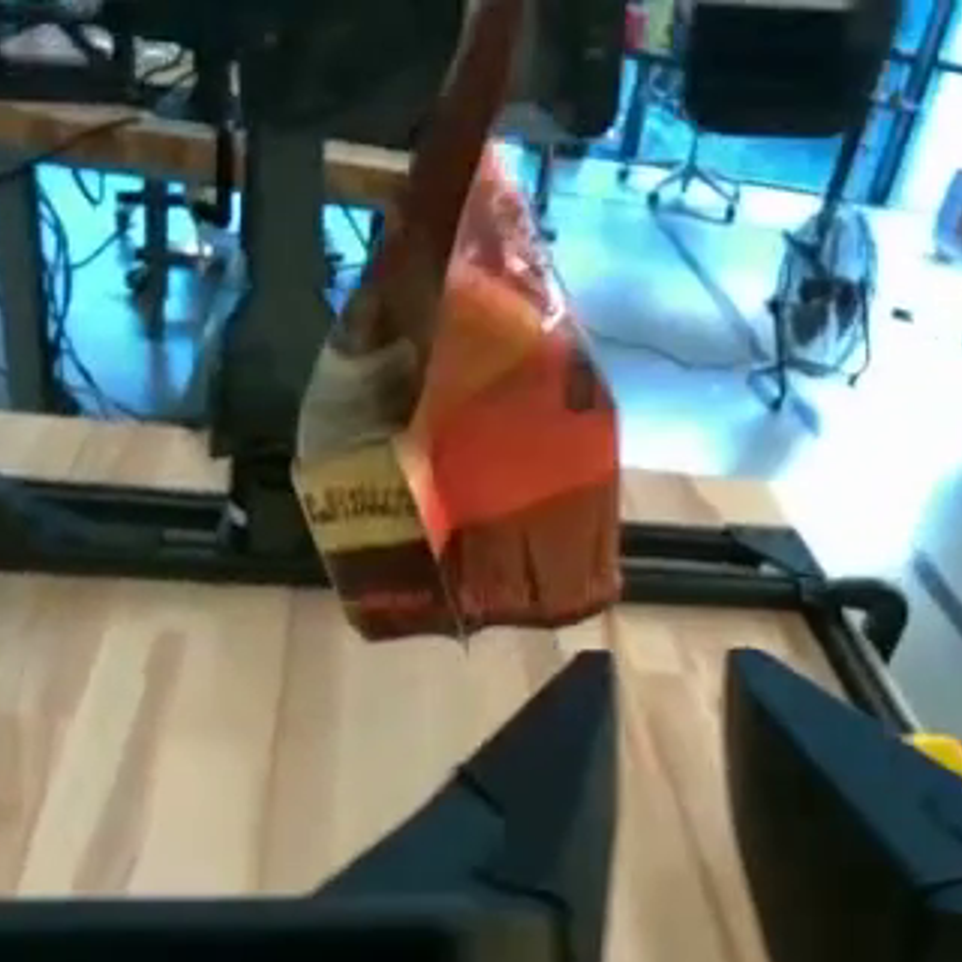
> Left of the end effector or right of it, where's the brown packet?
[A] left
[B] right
[A] left
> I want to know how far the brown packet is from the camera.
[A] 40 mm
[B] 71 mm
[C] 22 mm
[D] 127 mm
[D] 127 mm
